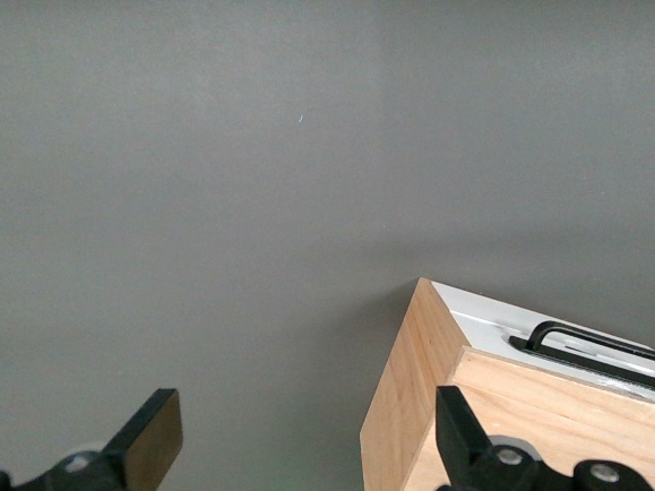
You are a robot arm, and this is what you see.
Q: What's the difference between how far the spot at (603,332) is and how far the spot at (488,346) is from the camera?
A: 19.9 cm
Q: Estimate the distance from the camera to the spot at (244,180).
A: 55.7 cm
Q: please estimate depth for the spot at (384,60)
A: 52.0 cm
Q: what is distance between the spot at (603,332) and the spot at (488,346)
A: 31.1 cm
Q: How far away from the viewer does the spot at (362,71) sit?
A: 52.3 cm
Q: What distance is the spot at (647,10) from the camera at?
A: 50.1 cm
